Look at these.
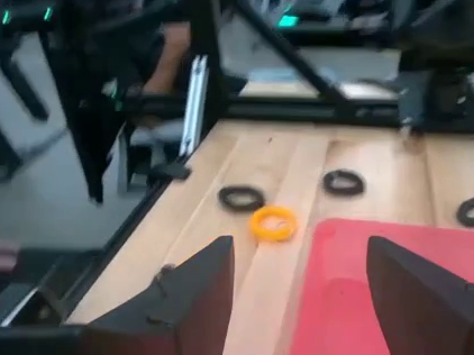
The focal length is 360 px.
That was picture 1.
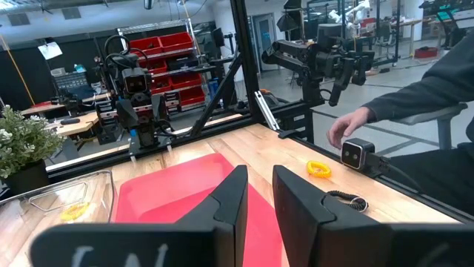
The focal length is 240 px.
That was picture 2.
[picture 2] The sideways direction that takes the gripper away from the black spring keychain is left.
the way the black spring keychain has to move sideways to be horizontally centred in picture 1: left.
